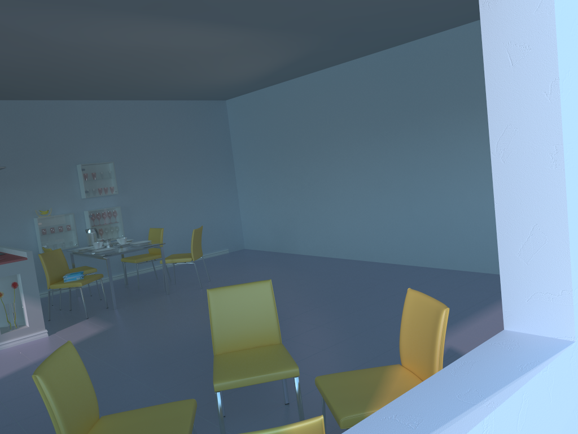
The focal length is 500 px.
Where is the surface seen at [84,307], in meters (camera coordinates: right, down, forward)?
(-2.07, 0.91, 5.07)

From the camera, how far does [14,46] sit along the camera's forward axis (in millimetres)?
4029

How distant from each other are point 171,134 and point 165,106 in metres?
0.43

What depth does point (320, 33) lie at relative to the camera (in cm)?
474

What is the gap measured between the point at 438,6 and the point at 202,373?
140 inches

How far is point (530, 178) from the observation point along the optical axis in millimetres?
1397

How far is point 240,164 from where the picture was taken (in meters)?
8.23

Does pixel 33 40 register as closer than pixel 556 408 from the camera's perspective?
No

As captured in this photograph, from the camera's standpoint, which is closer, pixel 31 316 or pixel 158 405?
pixel 158 405

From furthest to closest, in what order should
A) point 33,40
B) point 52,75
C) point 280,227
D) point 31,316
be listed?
point 280,227 → point 52,75 → point 31,316 → point 33,40

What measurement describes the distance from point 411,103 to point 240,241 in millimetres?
4001

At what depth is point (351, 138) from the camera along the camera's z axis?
20.4 ft

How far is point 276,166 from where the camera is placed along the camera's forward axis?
24.6ft

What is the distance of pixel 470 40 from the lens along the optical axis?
5018 millimetres

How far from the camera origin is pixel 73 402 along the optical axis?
1.83 meters

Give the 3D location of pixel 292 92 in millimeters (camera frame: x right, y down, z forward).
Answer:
(44, -1745, 7049)

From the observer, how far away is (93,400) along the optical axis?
1.97 metres

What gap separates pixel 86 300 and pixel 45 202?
1466 millimetres

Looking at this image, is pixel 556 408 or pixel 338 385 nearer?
pixel 556 408

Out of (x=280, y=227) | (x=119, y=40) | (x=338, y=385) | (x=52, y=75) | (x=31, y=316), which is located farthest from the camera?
(x=280, y=227)

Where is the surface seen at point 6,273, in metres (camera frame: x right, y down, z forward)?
(-2.48, 0.50, 4.40)

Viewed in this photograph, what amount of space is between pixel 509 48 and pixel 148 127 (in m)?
6.62

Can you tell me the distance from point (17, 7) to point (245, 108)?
478cm
